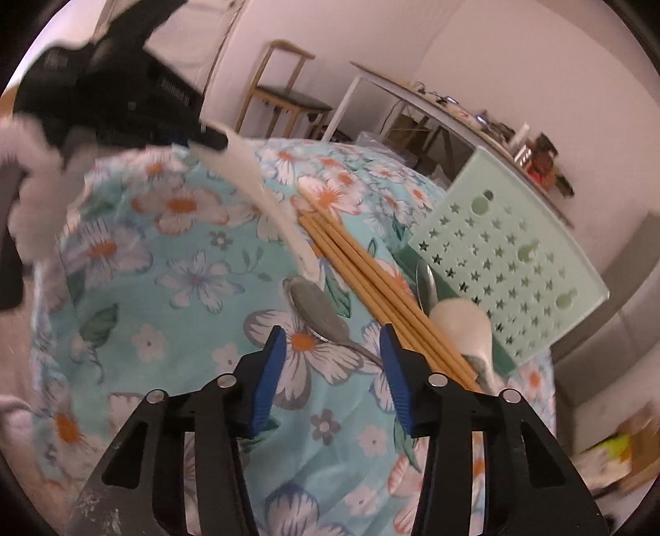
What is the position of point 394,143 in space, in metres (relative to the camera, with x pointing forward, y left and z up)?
(1.319, -0.333, 0.743)

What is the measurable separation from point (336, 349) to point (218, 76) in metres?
1.614

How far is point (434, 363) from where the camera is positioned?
0.162 metres

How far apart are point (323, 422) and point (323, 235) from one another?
0.139m

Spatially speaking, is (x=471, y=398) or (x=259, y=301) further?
(x=259, y=301)

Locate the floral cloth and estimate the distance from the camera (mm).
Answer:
(173, 289), 116 mm

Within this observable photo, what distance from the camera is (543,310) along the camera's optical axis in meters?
0.167

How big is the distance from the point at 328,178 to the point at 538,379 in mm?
345

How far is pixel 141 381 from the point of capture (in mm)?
78

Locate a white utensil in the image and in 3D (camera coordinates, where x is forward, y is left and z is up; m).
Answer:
[264,194], at (0.146, 0.044, 0.047)

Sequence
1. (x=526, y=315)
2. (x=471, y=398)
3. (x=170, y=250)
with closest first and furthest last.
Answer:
(x=471, y=398)
(x=170, y=250)
(x=526, y=315)

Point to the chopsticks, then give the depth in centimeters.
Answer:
(371,280), 19.1 centimeters

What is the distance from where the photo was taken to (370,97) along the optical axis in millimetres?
1799

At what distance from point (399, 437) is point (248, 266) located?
0.446ft

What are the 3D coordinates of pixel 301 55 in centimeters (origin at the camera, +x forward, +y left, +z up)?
(110.6, 21.8, 130.5)

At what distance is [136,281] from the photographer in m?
0.106

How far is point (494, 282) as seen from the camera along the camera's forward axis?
0.636ft

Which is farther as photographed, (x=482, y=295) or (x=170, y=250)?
(x=482, y=295)

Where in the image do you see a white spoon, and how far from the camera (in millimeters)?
(464, 326), 189 millimeters

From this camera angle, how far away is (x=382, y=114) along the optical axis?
2069 millimetres

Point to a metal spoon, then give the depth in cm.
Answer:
(318,309), 15.2 cm

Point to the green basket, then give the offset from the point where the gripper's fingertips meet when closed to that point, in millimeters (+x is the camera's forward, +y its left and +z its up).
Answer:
[507,256], offset (51, -144, 49)

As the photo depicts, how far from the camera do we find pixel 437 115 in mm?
818
